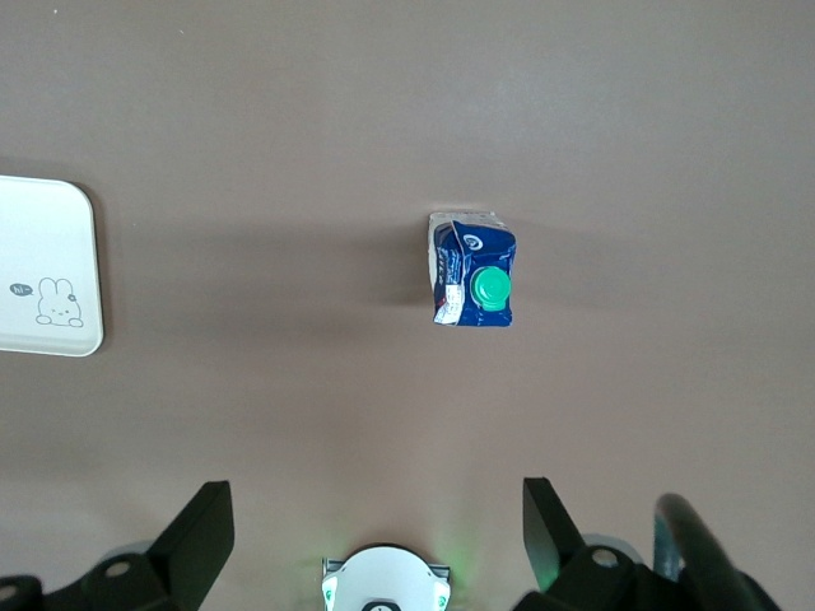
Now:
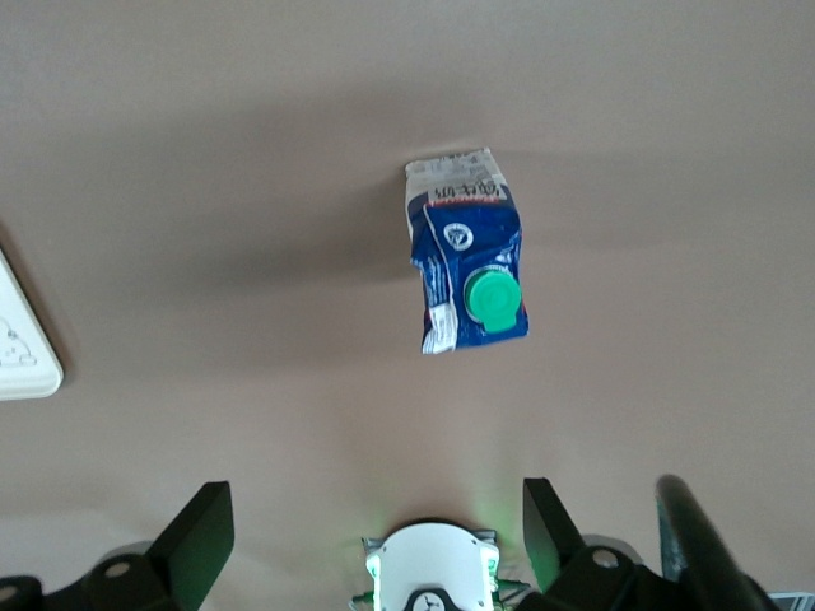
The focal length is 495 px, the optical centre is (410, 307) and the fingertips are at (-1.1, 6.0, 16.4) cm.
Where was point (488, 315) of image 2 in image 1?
[487, 296]
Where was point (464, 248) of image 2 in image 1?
[476, 249]
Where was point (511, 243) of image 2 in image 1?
[508, 252]
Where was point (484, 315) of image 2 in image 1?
[484, 296]
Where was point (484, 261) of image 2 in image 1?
[489, 260]
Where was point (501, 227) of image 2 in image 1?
[502, 241]
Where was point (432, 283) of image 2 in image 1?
[451, 266]
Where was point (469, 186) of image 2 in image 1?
[480, 222]
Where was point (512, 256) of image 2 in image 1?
[507, 261]
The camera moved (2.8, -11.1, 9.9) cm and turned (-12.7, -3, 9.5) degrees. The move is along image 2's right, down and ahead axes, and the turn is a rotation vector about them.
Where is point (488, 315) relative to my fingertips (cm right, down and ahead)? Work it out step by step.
Same point in image 1: (487, 296)
Lens distortion: small
Without the rotation = (487, 296) rotated by (12.7, 3, -9.5) degrees = (504, 168)
Shift in y = 168 - 315 = -147 px
Pixels from centre = 168 - 307 = -139 px
Depth = (focal length * move down - pixels from centre * move ahead) / shift = (495 * (-11.1) - (-139) * 9.9) / (-147) = (-5494.5 - (-1376.1)) / (-147) = -4118.4 / (-147) = 28.0 cm
Right of the camera = (x - centre x) * depth / focal length = (488 - 410) * 28.0 / 495 = 4.4 cm
Down from the camera = (y - centre y) * depth / focal length = (315 - 307) * 28.0 / 495 = 0.5 cm
From the fingertips = (right, down, depth) - fingertips = (4.4, 0.5, 28.0) - (-1.1, 6.0, 16.4) = (5.5, -5.5, 11.6) cm
Is that point where the fingertips would close? no
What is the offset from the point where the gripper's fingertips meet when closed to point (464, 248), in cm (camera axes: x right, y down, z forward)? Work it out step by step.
Same point in image 1: (476, 249)
Lens distortion: small
Without the rotation = (476, 249) rotated by (12.7, 3, -9.5) degrees = (486, 119)
Shift in y = 119 - 248 = -129 px
Pixels from centre = 119 - 307 = -188 px
Depth = (focal length * move down - pixels from centre * move ahead) / shift = (495 * (-11.1) - (-188) * 9.9) / (-129) = (-5494.5 - (-1861.2)) / (-129) = -3633.3 / (-129) = 28.2 cm
Right of the camera = (x - centre x) * depth / focal length = (464 - 410) * 28.2 / 495 = 3.1 cm
Down from the camera = (y - centre y) * depth / focal length = (248 - 307) * 28.2 / 495 = -3.4 cm
From the fingertips = (right, down, depth) - fingertips = (3.1, -3.4, 28.2) - (-1.1, 6.0, 16.4) = (4.2, -9.4, 11.8) cm
Is that point where the fingertips would close? no
